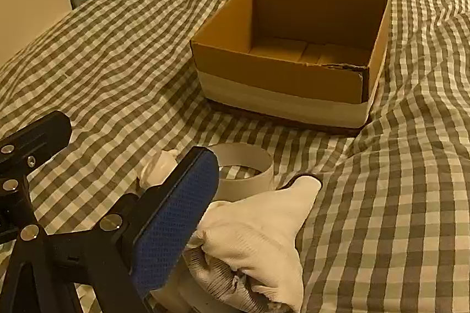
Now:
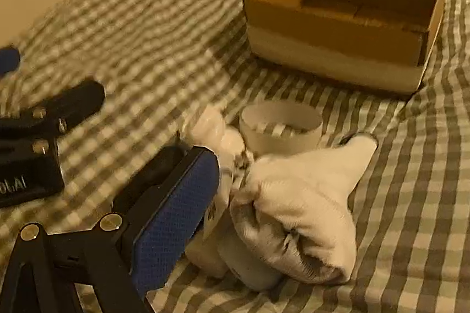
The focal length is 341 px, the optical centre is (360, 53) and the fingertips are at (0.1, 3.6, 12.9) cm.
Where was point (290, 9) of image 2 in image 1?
[237, 53]
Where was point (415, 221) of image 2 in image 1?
[357, 257]
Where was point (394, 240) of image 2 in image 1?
[338, 275]
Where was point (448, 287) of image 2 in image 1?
out of view
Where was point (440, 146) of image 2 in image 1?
[381, 182]
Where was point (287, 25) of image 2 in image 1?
[235, 69]
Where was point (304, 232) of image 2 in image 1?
[249, 272]
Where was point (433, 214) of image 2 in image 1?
[374, 249]
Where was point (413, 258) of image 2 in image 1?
[356, 292]
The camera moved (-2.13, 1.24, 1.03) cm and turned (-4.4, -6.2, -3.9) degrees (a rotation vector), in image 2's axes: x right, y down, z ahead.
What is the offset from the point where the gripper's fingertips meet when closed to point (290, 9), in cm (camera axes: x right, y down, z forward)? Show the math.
In image 1: (237, 53)
Lens distortion: too large to triangulate
Depth ≈ 34.9 cm
Right of the camera ≈ -7.3 cm
Down from the camera ≈ -4.7 cm
From the fingertips = (right, down, depth) - fingertips = (-7.3, -4.7, 34.9) - (0.1, 3.6, 12.9) = (-7.4, -8.3, 22.0) cm
Would closing now pinch that exact spot? no
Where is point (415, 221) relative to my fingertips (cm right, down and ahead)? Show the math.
In image 1: (357, 257)
Lens distortion: too large to triangulate
Depth ≈ 17.4 cm
Right of the camera ≈ 3.1 cm
Down from the camera ≈ 9.5 cm
From the fingertips = (right, down, depth) - fingertips = (3.1, 9.5, 17.4) - (0.1, 3.6, 12.9) = (3.0, 5.9, 4.5) cm
Would closing now pinch that exact spot? no
